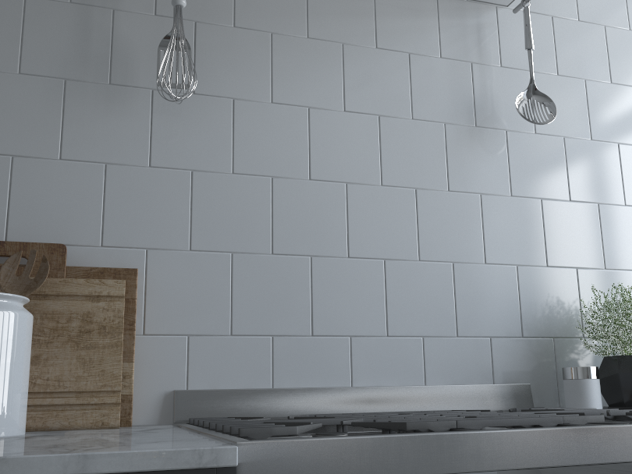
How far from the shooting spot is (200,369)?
4.37ft

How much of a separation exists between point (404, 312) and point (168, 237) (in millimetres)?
522

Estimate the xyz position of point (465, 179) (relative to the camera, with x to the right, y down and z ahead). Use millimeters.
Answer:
(348, -134, 1606)

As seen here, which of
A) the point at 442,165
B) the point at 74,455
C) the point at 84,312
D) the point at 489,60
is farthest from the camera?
the point at 489,60

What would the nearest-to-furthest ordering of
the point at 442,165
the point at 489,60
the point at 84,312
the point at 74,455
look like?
the point at 74,455 < the point at 84,312 < the point at 442,165 < the point at 489,60

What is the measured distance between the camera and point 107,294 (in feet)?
4.05

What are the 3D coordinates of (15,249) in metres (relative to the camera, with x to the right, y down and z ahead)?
(-0.54, 0.02, 1.24)

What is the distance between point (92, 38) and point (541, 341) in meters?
1.17

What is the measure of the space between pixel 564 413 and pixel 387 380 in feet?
1.40

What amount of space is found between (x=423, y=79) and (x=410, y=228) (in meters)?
0.37

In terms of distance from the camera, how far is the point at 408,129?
1.59m

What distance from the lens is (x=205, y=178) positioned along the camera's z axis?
4.65 ft

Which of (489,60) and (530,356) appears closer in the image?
(530,356)

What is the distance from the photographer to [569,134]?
1730mm

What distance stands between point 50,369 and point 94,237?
0.89 ft

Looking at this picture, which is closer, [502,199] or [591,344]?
[591,344]

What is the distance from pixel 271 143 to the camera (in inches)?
58.2

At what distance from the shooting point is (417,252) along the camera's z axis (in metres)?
1.53

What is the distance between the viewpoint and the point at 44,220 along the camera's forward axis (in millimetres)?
1305

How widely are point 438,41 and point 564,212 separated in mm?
515

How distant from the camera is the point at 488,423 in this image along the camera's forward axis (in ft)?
2.99

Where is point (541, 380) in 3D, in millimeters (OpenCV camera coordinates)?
(511, 324, 1553)

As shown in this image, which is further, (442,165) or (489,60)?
(489,60)
